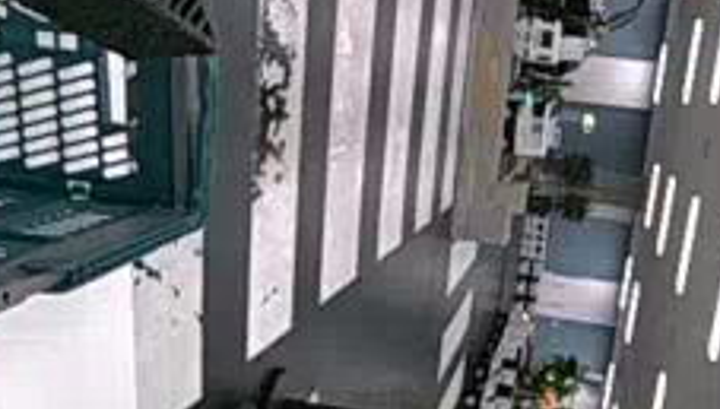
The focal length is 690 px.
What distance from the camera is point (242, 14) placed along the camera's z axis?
2.35 m

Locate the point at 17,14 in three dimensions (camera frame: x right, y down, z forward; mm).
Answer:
(-196, -110, 447)

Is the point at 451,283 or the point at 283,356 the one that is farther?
the point at 451,283

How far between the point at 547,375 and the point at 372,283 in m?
7.35

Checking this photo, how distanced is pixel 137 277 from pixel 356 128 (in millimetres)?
1792

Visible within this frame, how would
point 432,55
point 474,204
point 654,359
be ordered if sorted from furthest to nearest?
point 654,359 → point 474,204 → point 432,55

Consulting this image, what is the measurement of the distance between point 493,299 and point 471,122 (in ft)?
19.25

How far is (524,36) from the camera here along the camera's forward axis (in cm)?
872.0

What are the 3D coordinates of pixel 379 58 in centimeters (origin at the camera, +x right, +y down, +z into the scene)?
(11.8, -77.3, 376.1)

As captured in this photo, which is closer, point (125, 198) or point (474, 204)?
point (125, 198)

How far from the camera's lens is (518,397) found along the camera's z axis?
10450 millimetres

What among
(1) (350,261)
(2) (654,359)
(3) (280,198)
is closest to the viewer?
(3) (280,198)

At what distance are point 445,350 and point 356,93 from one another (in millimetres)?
4466

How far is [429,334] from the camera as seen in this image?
245.58 inches

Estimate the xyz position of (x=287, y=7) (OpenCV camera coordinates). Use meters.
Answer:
(-0.251, -0.716, 2.654)

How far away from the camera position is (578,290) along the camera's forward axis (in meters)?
14.60

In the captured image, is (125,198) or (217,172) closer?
(125,198)

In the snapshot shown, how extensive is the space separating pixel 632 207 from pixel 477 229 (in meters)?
8.19

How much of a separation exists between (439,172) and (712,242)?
3.31 meters

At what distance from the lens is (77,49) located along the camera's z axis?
440 millimetres

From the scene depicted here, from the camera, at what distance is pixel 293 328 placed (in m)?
3.09

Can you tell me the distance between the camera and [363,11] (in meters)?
3.45

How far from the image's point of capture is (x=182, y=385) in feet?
7.38
